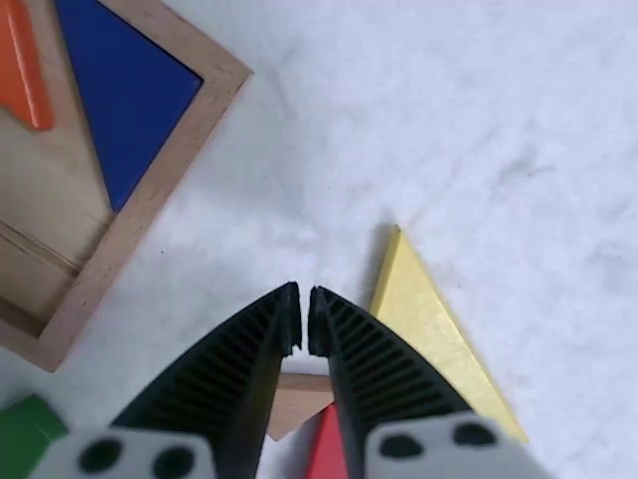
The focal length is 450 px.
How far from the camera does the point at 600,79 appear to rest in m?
0.131

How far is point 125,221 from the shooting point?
136mm

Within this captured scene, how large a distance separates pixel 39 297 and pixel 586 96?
0.183m

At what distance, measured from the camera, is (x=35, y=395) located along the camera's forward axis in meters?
0.162

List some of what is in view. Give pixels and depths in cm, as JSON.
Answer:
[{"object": "yellow wooden triangle", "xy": [429, 319], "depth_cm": 14.5}]

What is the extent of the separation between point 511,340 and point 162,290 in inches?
4.72

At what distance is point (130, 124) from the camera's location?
12.8 cm

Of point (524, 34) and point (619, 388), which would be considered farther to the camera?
point (619, 388)

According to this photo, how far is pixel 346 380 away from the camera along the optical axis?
9.1cm

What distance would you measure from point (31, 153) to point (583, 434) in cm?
21.2

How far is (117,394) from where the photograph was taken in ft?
0.531

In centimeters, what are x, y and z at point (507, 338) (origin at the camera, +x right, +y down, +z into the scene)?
(6.1, 3.4, 15.6)

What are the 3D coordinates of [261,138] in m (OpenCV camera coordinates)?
(-0.021, -0.031, 0.135)

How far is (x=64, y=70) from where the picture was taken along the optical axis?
12.9 cm

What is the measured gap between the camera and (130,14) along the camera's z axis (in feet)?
0.398

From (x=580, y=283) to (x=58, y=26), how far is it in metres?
0.177

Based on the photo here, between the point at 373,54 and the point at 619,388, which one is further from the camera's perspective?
the point at 619,388
